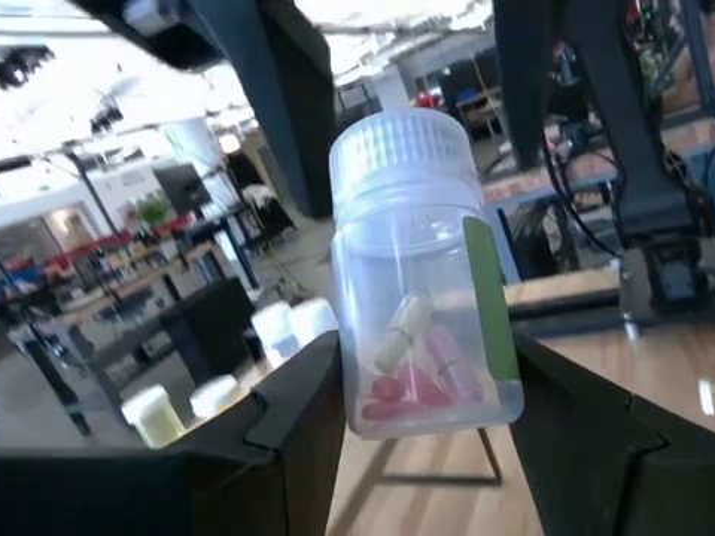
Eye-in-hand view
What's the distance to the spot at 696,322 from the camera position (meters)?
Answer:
0.489 m.
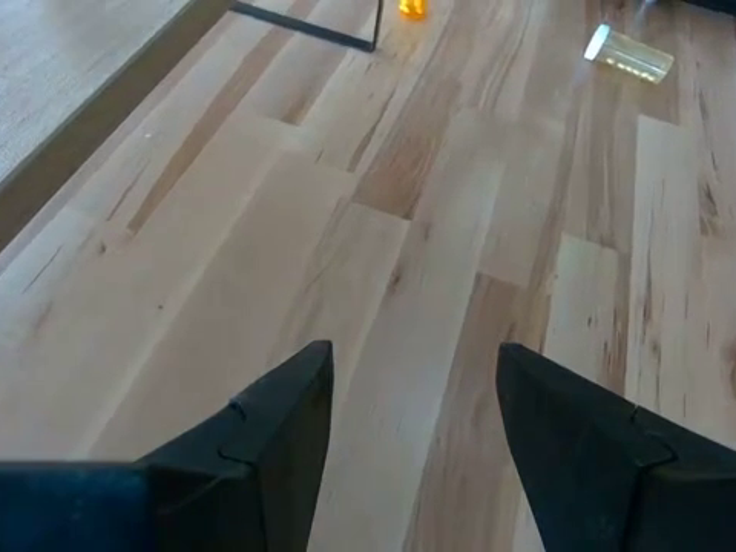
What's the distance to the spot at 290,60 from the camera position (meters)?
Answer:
0.357 m.
